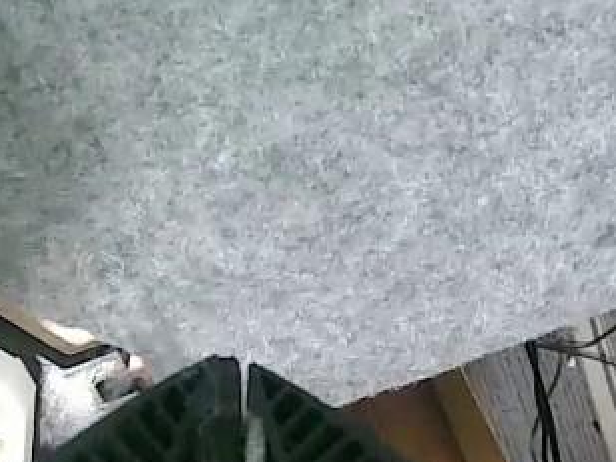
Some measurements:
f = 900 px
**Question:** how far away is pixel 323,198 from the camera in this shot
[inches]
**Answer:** 8.8 inches

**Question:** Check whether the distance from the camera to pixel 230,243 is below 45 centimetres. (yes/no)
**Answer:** yes

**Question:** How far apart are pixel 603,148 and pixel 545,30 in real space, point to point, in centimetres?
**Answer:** 3.4 centimetres

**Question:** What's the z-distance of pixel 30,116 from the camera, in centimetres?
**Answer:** 20.9 centimetres

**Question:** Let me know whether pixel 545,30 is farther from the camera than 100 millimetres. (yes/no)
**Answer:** yes

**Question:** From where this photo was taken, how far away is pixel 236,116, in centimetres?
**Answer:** 21.3 centimetres

